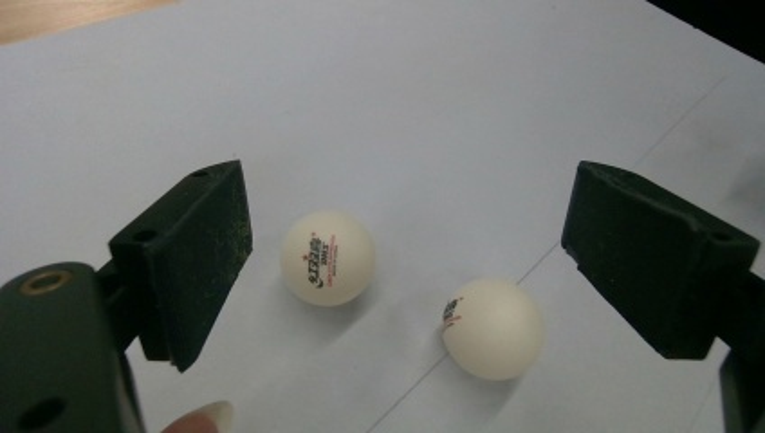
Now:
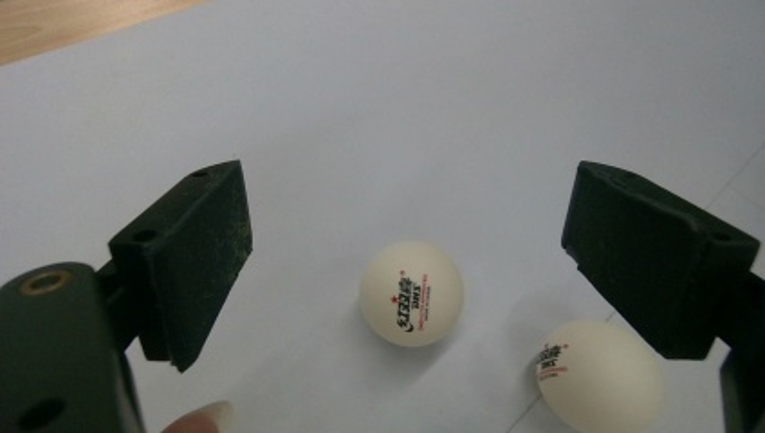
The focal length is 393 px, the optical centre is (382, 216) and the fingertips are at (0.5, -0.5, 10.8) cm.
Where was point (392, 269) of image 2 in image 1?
[306, 232]
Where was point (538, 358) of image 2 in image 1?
[443, 314]
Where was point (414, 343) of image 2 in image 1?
[328, 302]
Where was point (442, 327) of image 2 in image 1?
[354, 287]
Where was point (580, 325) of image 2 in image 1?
[479, 283]
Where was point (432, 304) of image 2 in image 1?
[339, 261]
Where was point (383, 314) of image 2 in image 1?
[297, 273]
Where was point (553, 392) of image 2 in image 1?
[451, 340]
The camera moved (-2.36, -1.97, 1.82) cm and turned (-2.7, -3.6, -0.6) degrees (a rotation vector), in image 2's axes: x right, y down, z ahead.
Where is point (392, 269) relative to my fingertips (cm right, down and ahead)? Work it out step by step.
Same point in image 1: (306, 232)
Lens distortion: small
Corrected for the turn = (306, 232) rotated by (2.7, 3.6, 0.6) degrees = (331, 213)
Parallax in x = 331 - 392 = -61 px
Pixels from centre = 331 - 382 = -51 px
Depth = (focal length · move right - pixels from centre · move ahead) / parallax = (393 · (-2.36) - (-51) · 1.82) / (-61) = (-927.48 - (-92.82)) / (-61) = -834.66 / (-61) = 13.7 cm
Right of the camera = (x - centre x) · depth / focal length = (392 - 382) · 13.7 / 393 = 0.3 cm
Down from the camera = (y - centre y) · depth / focal length = (269 - 216) · 13.7 / 393 = 1.8 cm
From the fingertips = (right, down, depth) - fingertips = (0.3, 1.8, 13.7) - (0.5, -0.5, 10.8) = (-0.2, 2.3, 2.9) cm
Between the fingers? no
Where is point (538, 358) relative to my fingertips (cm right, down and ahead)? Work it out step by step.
Same point in image 1: (443, 314)
Lens distortion: small
Corrected for the turn = (443, 314) rotated by (2.7, 3.6, 0.6) degrees = (467, 296)
Parallax in x = 467 - 538 = -71 px
Pixels from centre = 467 - 382 = 85 px
Depth = (focal length · move right - pixels from centre · move ahead) / parallax = (393 · (-2.36) - 85 · 1.82) / (-71) = (-927.48 - 154.7) / (-71) = -1082.18 / (-71) = 15.2 cm
Right of the camera = (x - centre x) · depth / focal length = (538 - 382) · 15.2 / 393 = 6.0 cm
Down from the camera = (y - centre y) · depth / focal length = (358 - 216) · 15.2 / 393 = 5.5 cm
From the fingertips = (right, down, depth) - fingertips = (6.0, 5.5, 15.2) - (0.5, -0.5, 10.8) = (5.5, 6.0, 4.4) cm
Between the fingers? no
